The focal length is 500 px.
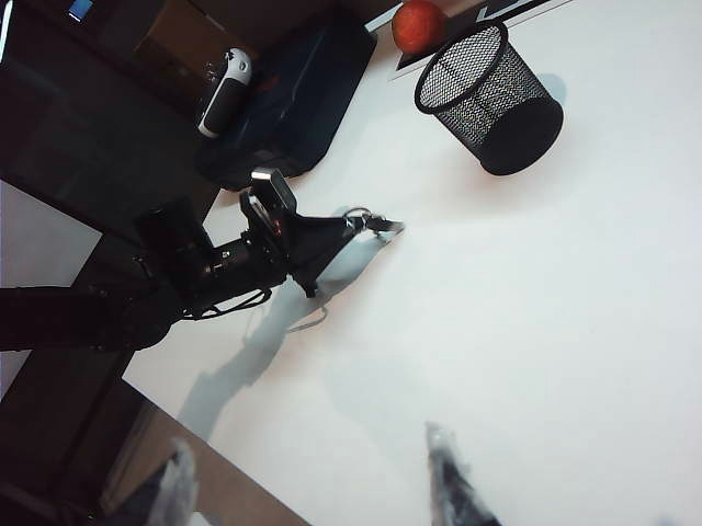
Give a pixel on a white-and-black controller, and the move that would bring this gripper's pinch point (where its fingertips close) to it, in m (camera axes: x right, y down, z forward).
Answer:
(222, 89), offset (-0.223, -0.332, 0.762)

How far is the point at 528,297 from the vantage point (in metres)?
0.373

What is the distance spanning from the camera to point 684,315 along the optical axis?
11.36 inches

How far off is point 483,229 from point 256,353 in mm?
340

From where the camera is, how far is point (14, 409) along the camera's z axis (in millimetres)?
2429

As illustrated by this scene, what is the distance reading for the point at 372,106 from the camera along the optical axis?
2.397 ft

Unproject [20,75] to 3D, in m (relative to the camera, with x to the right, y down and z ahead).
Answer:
(-1.740, -0.964, 2.573)

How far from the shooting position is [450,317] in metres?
0.420

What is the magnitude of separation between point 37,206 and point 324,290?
6.742 ft

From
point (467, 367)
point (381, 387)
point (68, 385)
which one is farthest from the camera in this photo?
point (68, 385)

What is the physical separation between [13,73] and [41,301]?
2.787 m

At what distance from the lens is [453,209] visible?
485 mm

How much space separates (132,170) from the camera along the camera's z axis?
9.454 feet

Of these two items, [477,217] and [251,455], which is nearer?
[477,217]

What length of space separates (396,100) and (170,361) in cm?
55.2

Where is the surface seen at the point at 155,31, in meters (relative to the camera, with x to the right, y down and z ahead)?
(-1.061, -1.211, 2.633)

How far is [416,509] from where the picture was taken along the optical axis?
1.167 ft

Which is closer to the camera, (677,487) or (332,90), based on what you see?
(677,487)
